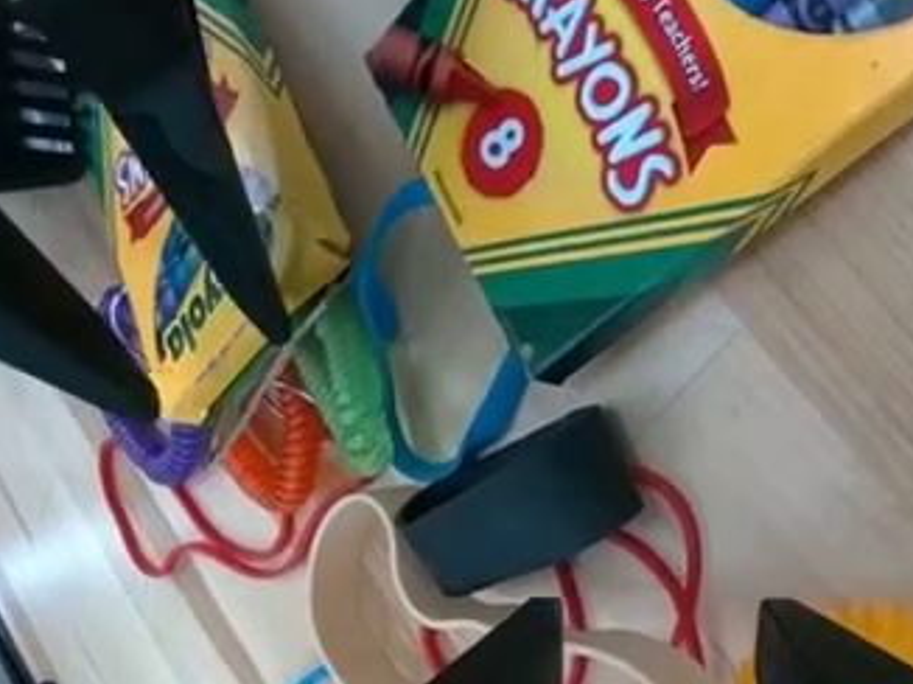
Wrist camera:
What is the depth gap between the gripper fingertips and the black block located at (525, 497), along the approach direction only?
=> 50 millimetres
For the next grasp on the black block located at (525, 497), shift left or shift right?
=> left
